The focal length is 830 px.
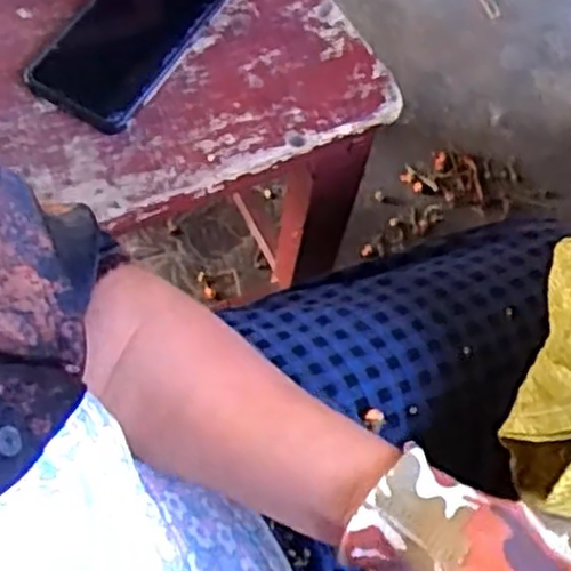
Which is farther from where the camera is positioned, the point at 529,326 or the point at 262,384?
the point at 529,326

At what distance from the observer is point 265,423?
345 millimetres

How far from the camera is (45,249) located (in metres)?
0.309

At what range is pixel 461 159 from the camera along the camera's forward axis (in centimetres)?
120.7

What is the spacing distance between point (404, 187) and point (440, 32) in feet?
1.268

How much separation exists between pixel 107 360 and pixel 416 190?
0.872 m

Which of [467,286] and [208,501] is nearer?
[208,501]

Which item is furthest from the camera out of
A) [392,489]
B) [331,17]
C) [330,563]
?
[331,17]

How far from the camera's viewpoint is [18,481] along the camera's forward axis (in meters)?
0.256

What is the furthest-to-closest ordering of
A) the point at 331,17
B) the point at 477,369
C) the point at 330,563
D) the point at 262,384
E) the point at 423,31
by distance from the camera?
the point at 423,31 → the point at 331,17 → the point at 477,369 → the point at 330,563 → the point at 262,384

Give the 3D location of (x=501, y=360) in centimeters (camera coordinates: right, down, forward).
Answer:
(12.9, 4.4, 50.8)

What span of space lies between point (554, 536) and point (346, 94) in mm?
357

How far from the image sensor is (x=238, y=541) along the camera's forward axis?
1.241ft

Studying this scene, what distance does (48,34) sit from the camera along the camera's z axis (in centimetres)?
58.4

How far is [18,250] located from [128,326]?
0.241ft

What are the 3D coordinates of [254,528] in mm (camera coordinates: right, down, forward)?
(-15, 112, 390)

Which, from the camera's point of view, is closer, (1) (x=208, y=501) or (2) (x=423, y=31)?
(1) (x=208, y=501)

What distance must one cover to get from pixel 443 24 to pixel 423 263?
98.8 centimetres

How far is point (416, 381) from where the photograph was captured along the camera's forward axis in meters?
0.495

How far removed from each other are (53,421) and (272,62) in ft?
1.236

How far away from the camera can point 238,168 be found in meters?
0.539

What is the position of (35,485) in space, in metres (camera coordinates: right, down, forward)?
(-0.079, 0.064, 0.263)

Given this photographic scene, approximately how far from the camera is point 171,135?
0.547 meters
